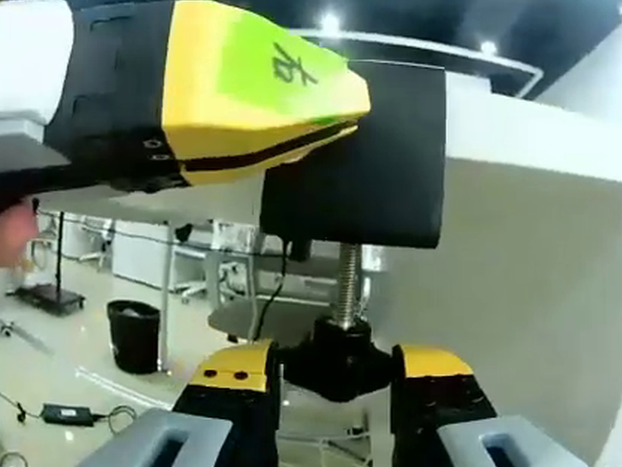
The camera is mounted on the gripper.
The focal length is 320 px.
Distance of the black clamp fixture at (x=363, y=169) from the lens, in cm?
8.0

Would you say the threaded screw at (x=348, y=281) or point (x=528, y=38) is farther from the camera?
point (x=528, y=38)

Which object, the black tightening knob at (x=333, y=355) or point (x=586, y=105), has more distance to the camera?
point (x=586, y=105)

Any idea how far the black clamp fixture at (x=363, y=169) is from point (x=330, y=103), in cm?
2.4

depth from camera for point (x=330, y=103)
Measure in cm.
6.0

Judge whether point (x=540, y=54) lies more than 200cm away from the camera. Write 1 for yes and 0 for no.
1

